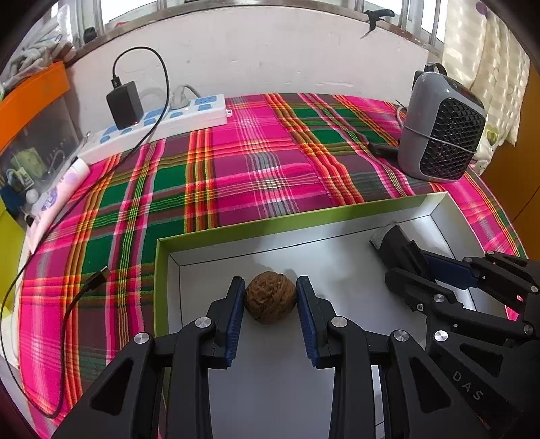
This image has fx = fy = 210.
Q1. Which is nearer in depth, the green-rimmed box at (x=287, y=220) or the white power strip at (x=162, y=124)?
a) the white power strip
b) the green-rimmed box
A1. b

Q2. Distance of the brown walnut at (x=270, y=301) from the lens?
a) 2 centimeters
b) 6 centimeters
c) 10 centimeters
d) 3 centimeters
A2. c

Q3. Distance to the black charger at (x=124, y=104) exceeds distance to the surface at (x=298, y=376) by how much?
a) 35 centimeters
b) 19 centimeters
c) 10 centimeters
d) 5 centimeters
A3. c

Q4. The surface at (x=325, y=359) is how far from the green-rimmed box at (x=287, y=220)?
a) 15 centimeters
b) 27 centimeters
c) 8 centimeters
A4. c

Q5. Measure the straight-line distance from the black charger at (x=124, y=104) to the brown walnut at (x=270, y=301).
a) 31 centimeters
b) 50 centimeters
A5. a

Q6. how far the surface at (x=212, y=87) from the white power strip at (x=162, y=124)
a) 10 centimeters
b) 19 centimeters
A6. b

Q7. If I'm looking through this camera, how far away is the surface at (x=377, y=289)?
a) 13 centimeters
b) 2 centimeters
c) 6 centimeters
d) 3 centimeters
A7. a

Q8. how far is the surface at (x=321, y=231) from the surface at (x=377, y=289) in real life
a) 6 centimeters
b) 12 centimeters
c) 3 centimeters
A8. a

